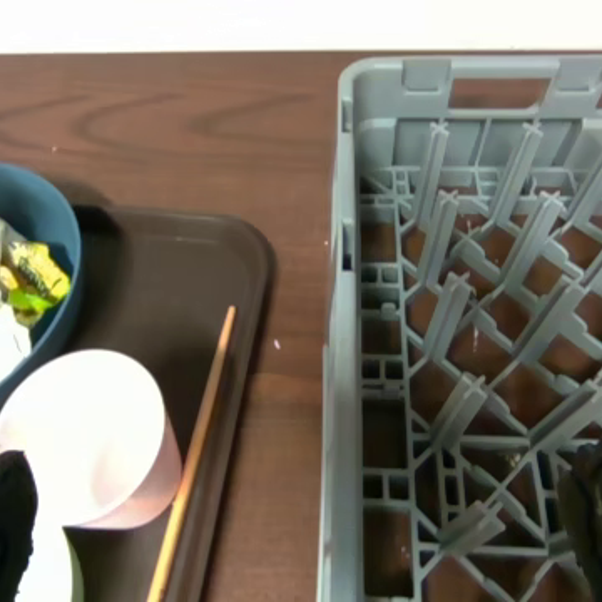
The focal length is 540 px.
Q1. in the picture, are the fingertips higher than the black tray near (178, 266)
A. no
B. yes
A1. A

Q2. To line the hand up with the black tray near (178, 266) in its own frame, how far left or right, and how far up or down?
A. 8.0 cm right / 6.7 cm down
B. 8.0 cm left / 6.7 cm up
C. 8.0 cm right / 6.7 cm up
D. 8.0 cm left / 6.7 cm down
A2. D

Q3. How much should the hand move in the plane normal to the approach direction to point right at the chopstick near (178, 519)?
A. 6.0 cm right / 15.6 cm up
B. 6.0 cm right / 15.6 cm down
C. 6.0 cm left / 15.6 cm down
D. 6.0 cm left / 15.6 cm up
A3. C

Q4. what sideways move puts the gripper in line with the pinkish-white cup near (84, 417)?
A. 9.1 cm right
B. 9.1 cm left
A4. B

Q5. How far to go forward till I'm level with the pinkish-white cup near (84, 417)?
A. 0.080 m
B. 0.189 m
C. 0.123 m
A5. C

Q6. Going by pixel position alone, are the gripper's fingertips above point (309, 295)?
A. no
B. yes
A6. A

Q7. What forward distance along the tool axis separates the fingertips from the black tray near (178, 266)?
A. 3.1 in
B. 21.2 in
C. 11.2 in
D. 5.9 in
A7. C

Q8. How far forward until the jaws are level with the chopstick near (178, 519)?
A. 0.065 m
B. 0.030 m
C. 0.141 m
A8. C

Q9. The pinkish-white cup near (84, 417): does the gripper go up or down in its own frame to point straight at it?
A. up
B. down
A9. B

